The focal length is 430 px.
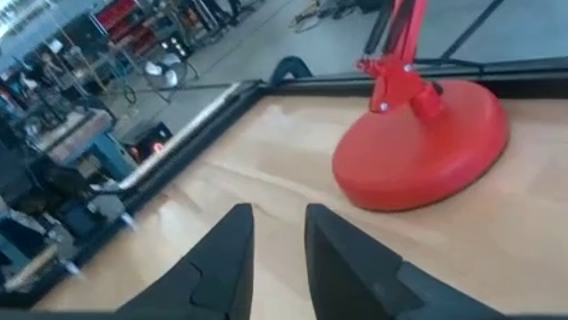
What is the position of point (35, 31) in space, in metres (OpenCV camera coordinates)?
(-2.500, -1.297, 4.126)

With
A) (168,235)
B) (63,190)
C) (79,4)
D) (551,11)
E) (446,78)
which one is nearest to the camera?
(446,78)

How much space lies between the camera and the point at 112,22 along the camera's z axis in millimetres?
4432

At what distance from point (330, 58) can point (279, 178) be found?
111.56 inches

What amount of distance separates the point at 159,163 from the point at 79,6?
4.298m

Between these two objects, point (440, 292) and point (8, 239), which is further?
point (8, 239)

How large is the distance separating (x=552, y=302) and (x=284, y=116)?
443 millimetres

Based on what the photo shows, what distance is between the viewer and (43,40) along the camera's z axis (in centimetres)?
417.4

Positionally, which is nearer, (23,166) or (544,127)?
(544,127)

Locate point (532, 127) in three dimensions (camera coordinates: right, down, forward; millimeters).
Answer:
(191, -25, 355)

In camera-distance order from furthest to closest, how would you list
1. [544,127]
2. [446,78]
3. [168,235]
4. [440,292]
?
[168,235] > [446,78] > [544,127] > [440,292]

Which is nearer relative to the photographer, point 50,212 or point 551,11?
point 50,212

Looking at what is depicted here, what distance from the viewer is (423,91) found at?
1.252ft

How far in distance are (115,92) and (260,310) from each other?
4.692m

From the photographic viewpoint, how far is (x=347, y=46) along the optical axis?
127.04 inches

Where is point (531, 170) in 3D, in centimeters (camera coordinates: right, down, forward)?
(17.2, 0.7, 32.2)

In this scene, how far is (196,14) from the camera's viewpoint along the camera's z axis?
188.38 inches

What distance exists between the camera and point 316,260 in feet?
0.314

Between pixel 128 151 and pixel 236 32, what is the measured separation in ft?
9.690

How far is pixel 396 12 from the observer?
0.359 meters

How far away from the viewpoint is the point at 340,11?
3860 mm

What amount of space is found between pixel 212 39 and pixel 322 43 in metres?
1.840

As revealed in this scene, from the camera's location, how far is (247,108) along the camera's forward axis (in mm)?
757
